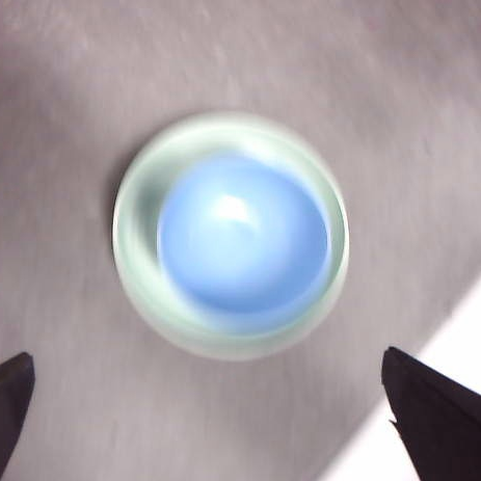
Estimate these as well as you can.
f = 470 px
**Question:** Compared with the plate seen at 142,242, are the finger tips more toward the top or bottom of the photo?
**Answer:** bottom

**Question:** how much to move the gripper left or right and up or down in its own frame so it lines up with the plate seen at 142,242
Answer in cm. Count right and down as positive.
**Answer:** -5.7, 5.9

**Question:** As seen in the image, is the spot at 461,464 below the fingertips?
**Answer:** yep

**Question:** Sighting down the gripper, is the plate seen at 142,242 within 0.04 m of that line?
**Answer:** nope

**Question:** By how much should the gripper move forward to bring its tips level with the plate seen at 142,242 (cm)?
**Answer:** 26.1

